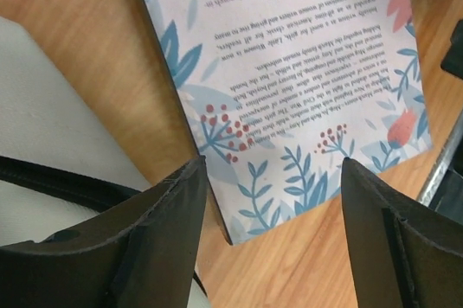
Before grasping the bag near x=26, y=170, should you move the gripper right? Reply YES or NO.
NO.
